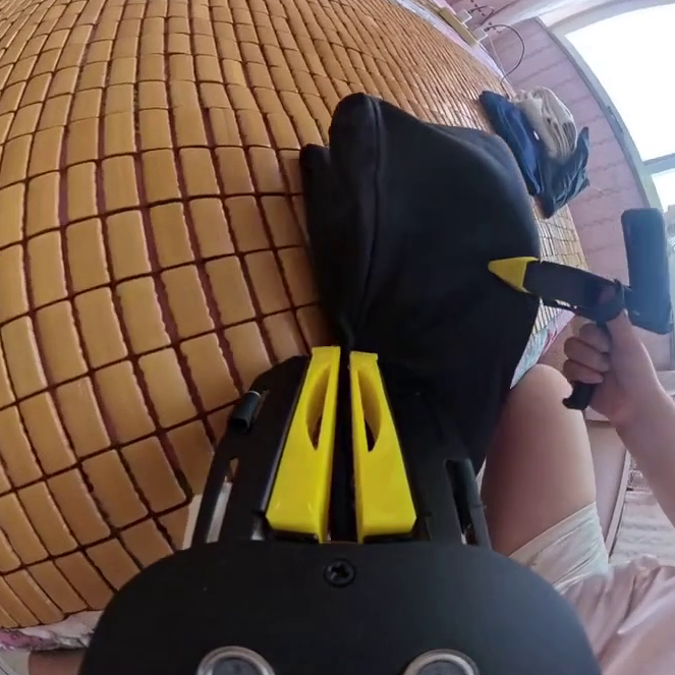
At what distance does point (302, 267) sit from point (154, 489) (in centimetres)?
17.3

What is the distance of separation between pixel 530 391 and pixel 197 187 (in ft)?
1.772

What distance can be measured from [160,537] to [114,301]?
0.450 ft

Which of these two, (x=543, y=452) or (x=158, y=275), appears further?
(x=543, y=452)

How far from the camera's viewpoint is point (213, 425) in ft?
0.507

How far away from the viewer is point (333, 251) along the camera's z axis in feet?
0.641

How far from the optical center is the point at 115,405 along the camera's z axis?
12.7cm

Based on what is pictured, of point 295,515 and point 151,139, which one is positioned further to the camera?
point 151,139

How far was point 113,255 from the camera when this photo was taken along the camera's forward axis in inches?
5.26

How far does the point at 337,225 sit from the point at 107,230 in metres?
0.150

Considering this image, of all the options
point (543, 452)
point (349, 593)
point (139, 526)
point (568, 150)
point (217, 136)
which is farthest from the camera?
point (568, 150)

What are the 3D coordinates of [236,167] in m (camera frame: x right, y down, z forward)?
(-0.074, -0.123, 0.182)

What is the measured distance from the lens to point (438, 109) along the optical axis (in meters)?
0.368

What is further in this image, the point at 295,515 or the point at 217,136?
the point at 217,136

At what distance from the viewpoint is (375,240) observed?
0.611ft

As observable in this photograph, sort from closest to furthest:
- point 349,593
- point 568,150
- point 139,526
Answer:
point 349,593 < point 139,526 < point 568,150

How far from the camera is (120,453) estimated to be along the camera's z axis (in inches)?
4.87

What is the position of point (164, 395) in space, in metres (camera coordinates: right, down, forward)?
(-0.097, 0.032, 0.143)

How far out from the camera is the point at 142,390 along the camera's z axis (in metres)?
0.136

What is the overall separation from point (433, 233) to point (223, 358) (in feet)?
0.531

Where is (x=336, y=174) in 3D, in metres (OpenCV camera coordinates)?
(-0.002, -0.119, 0.192)

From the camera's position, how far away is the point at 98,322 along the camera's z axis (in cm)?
12.7

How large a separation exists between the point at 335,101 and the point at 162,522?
15.61 inches
